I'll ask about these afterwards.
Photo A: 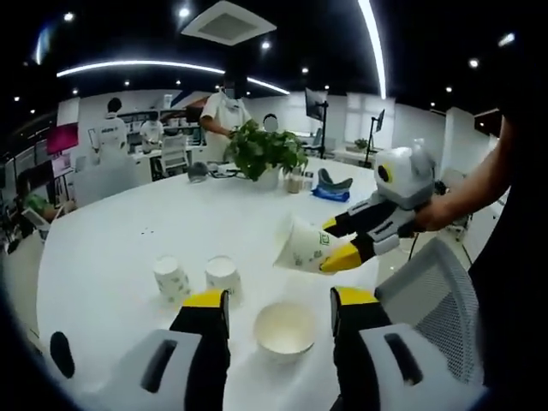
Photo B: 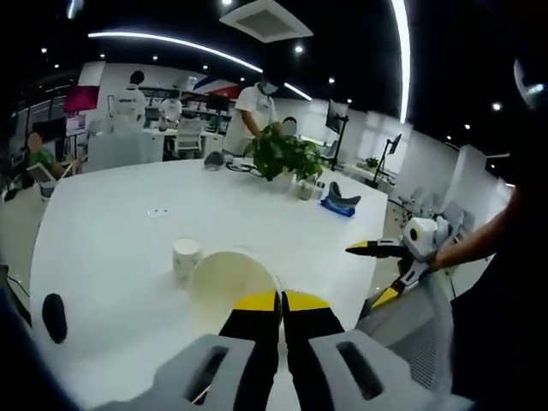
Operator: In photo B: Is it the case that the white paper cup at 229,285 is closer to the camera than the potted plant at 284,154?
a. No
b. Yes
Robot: b.
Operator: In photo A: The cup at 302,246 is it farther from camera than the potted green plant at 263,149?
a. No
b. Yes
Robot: a.
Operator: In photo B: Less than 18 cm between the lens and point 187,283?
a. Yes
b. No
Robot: b.
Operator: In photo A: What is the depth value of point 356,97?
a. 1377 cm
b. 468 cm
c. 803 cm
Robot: b.
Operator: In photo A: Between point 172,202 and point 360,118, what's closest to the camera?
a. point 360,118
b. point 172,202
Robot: b.
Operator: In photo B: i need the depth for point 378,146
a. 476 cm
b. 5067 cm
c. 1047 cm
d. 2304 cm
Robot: a.
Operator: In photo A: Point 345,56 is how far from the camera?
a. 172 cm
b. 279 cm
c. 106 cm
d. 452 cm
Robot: b.
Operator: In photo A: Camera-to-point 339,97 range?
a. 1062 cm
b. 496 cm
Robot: b.
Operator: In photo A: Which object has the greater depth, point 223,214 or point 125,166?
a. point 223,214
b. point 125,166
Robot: b.
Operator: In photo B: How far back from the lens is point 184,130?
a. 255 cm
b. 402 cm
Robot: a.
